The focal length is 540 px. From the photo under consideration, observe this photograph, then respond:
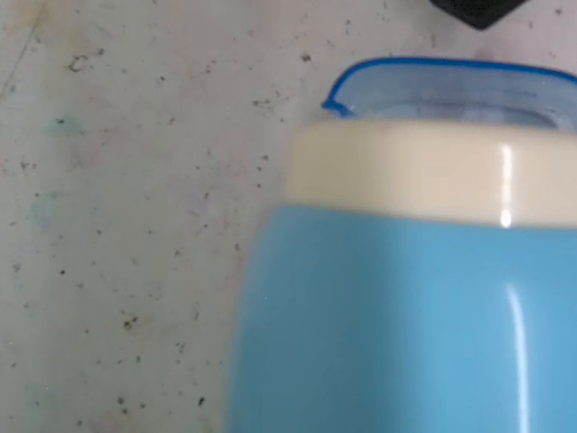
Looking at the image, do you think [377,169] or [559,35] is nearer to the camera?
[377,169]

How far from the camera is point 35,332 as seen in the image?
0.549 feet

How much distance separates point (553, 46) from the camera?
121 mm

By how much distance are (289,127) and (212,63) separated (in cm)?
2.6

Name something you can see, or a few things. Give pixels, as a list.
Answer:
- blue pencil sharpener (445, 398)

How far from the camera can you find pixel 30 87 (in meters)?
0.168

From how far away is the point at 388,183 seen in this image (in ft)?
0.178

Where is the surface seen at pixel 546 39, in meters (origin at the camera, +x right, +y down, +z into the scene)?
(0.064, -0.041, 0.121)

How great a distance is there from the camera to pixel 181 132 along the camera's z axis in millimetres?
154

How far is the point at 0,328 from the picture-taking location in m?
0.171

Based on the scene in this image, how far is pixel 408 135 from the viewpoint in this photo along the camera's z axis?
0.178 ft

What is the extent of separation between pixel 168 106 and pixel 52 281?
0.052 metres

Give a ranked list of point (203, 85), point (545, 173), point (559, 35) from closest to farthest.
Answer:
point (545, 173)
point (559, 35)
point (203, 85)

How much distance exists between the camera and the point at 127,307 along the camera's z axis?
0.522 feet

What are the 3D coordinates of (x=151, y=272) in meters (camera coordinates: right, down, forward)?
(-0.033, 0.013, 0.157)

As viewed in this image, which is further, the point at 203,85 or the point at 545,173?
the point at 203,85
